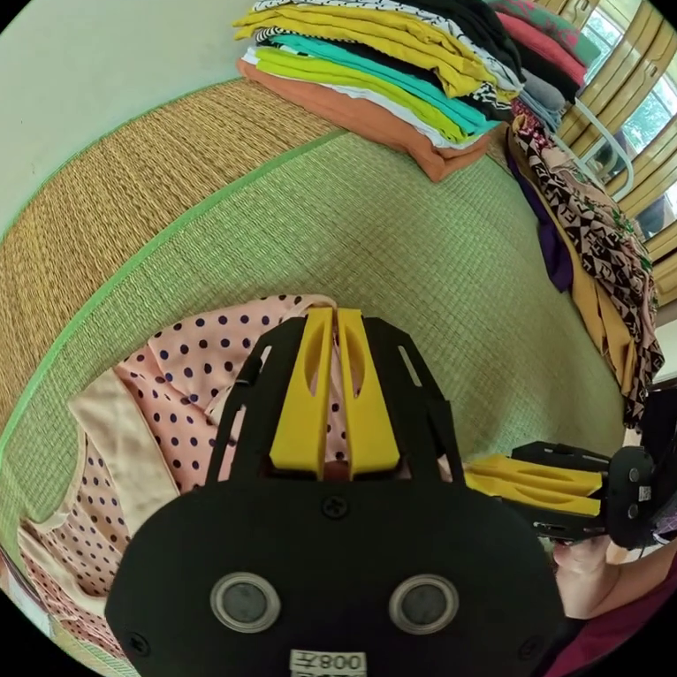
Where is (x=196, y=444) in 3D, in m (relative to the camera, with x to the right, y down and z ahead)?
(-0.152, 0.116, 0.230)

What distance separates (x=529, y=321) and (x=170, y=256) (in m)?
0.601

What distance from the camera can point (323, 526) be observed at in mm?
47

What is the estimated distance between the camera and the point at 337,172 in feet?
1.204

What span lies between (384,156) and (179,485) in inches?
24.15

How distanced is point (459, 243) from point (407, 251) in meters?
0.114

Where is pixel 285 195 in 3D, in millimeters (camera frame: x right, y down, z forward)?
(-81, -218, 336)

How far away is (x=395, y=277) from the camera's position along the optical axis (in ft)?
1.112

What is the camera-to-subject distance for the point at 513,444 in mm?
319

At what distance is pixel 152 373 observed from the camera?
0.220 meters

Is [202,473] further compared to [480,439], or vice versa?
[480,439]

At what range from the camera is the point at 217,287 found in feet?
0.934

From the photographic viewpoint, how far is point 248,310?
273 millimetres

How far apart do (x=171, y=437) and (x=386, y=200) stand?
0.457 meters

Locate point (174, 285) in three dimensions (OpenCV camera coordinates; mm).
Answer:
(-210, -65, 271)

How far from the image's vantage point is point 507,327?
1.200 ft

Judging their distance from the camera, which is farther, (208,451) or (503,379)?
(503,379)

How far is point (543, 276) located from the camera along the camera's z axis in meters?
0.427

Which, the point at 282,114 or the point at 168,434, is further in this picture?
the point at 282,114

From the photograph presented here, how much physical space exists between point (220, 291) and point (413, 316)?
0.256 m

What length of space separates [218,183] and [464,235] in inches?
17.03
